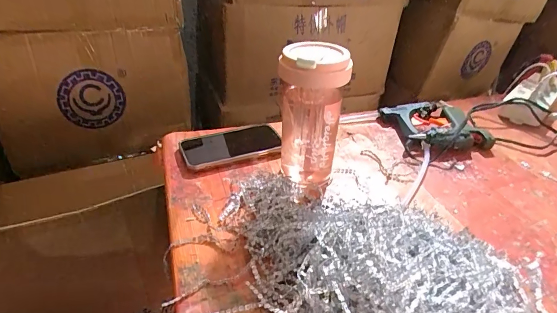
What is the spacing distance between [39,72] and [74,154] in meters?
0.312

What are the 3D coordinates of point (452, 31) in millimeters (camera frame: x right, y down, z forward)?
(788, -563, 1594)

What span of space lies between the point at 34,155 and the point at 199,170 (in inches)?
40.46

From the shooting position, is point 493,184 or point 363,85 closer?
point 493,184

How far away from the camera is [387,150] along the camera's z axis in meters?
0.561

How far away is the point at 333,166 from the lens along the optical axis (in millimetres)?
506

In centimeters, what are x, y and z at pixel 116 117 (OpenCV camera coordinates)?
(-52.7, -12.6, 115.2)

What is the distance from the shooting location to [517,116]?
2.145 ft

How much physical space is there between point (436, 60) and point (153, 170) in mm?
1361

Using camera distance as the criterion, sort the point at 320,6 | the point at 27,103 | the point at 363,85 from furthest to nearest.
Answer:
the point at 363,85 > the point at 320,6 > the point at 27,103

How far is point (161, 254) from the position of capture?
642 millimetres

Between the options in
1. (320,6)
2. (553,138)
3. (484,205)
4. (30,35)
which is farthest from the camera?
(320,6)

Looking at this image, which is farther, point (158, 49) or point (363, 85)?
point (363, 85)

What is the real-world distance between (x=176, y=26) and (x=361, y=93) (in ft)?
3.279

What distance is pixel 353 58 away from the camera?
1.609 metres

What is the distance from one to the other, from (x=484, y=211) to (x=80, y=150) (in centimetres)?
122.7

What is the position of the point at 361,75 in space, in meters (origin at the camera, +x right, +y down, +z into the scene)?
(0.397, -0.386, 1.688)

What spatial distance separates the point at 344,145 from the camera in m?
0.562

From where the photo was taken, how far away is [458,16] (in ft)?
5.090

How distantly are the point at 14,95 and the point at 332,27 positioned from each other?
48.37 inches

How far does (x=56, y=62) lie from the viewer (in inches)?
40.02

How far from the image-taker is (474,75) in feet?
5.933

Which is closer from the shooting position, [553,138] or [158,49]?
[553,138]
